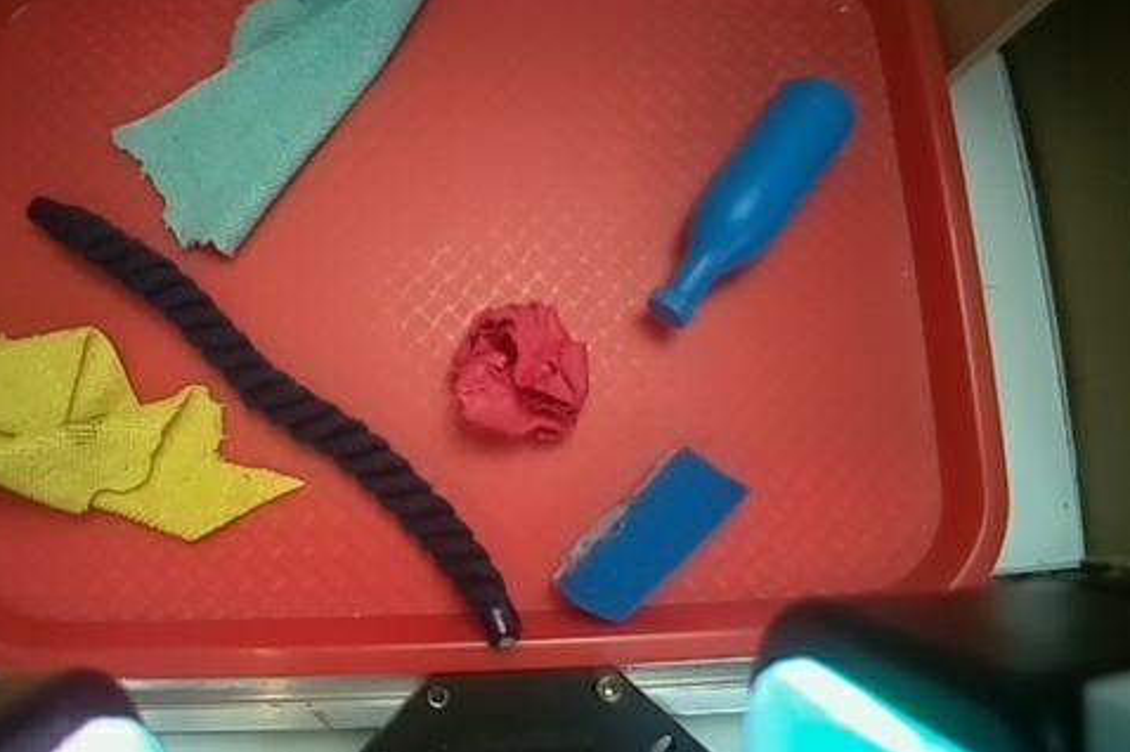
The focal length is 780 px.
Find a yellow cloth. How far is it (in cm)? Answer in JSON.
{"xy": [43, 431], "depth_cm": 26.3}
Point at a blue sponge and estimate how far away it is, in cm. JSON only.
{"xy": [651, 530], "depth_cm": 26.5}
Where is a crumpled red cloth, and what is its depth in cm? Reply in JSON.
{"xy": [521, 370], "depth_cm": 25.6}
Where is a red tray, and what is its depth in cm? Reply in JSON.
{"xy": [882, 180], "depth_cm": 30.2}
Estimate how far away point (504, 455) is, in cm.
28.8
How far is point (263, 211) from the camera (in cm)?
29.6
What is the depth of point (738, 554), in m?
0.285
